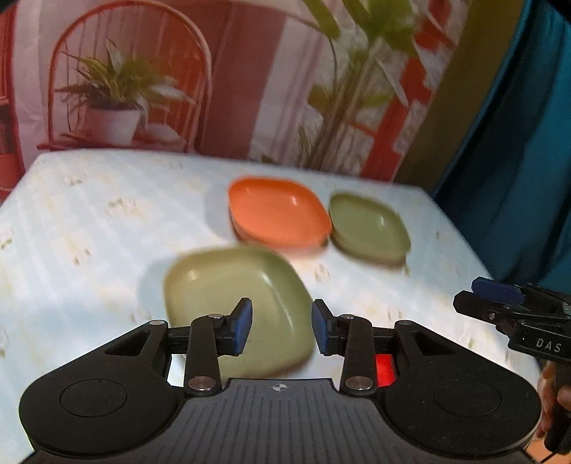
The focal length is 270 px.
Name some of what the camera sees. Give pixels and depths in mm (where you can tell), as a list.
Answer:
- red round plate (384, 369)
- teal curtain (517, 160)
- orange bowl (278, 213): 375 mm
- pale green square plate (228, 299)
- darker green bowl (369, 226): 411 mm

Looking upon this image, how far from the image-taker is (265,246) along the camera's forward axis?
12.27 inches

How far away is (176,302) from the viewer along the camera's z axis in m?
0.231

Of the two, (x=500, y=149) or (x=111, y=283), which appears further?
(x=500, y=149)

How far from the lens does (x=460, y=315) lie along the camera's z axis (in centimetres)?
32.7

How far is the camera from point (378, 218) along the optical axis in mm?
428

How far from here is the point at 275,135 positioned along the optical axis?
52.5 centimetres

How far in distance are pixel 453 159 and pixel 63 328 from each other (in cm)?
92.6

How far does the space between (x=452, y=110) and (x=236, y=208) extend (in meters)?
0.618

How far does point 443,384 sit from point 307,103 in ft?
1.733

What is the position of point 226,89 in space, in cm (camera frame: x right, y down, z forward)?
(-10.6, -28.8, 43.7)

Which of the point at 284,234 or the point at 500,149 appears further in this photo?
the point at 500,149

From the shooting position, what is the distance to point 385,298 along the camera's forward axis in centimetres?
31.8

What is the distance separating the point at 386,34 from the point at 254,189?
40.7 cm

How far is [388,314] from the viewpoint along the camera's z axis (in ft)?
0.986

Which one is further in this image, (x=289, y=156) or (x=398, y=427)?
(x=289, y=156)

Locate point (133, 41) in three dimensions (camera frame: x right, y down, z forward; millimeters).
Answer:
(-271, -365, 321)

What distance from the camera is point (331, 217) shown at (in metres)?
0.368
